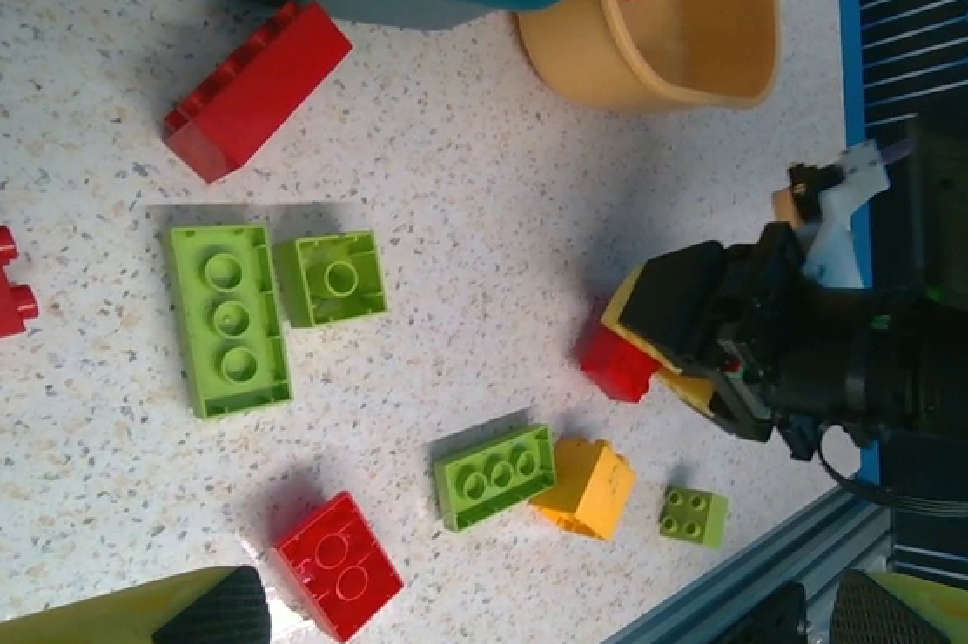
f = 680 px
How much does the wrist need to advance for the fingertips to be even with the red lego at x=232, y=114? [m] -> 0.152 m
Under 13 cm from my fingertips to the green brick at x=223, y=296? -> nope
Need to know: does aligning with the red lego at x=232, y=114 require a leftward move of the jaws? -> yep
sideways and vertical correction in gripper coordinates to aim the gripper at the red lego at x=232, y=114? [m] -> 0.100 m left / 0.045 m up
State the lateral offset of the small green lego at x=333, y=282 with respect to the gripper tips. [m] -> 0.081 m left
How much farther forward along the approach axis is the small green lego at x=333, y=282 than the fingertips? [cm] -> 16.8 cm
